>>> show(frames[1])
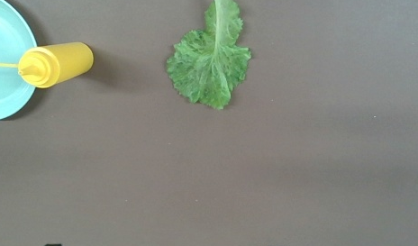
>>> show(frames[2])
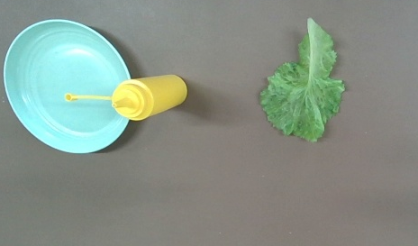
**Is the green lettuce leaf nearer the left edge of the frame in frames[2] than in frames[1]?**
no

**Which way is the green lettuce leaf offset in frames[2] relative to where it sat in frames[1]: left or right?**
right

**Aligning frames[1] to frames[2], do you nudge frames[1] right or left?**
right

